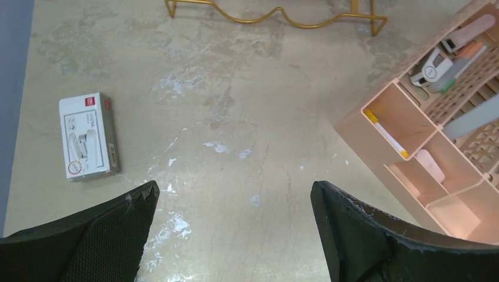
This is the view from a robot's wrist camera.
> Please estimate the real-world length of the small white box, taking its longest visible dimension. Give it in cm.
11.1
